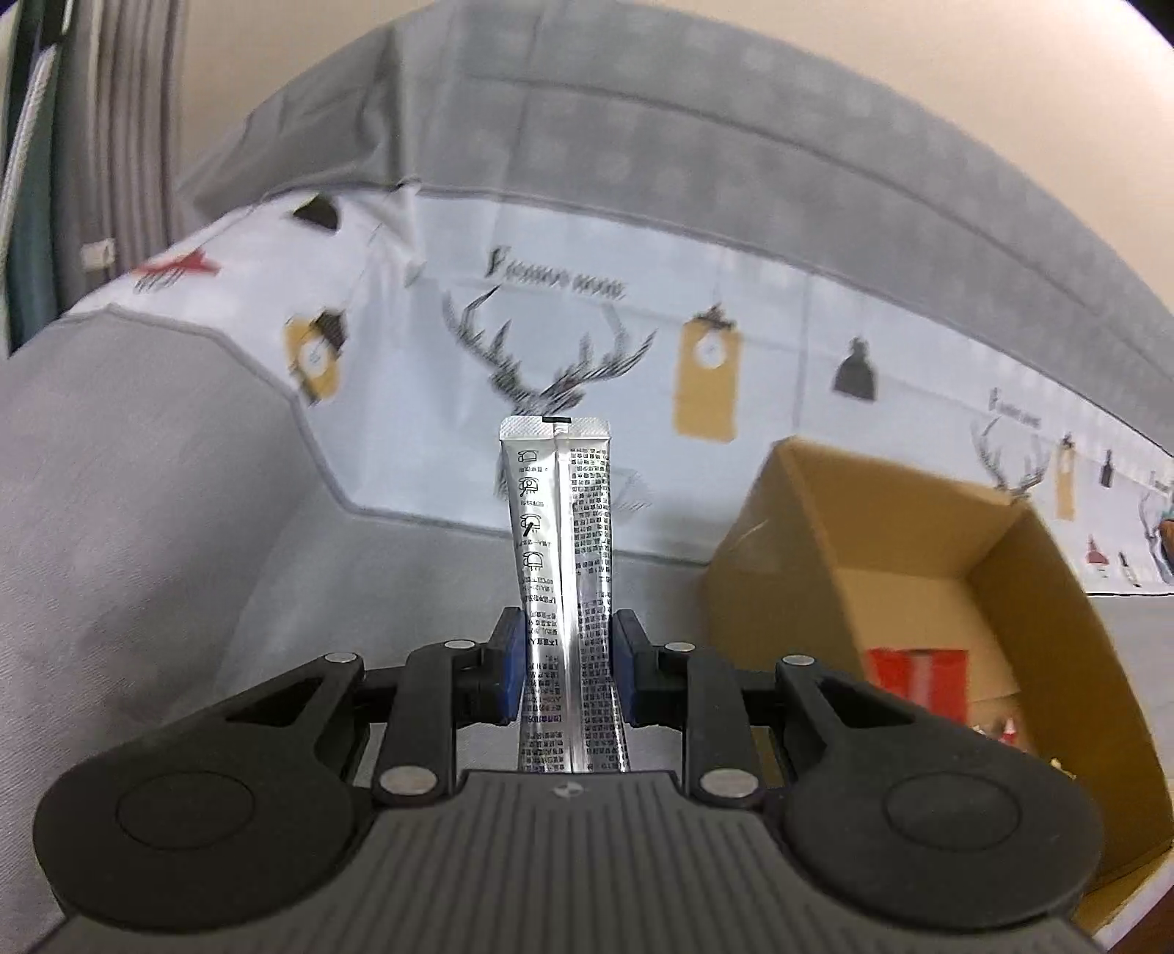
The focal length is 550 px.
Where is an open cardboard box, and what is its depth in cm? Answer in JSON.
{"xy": [793, 551], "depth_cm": 28.7}
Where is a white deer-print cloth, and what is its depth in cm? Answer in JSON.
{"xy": [558, 346], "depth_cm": 47.9}
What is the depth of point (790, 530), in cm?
29.4
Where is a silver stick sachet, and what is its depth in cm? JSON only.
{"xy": [562, 529], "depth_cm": 16.2}
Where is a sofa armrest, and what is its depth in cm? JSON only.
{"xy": [111, 456], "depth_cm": 17.8}
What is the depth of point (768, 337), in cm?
50.3
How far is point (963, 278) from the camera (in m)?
0.498
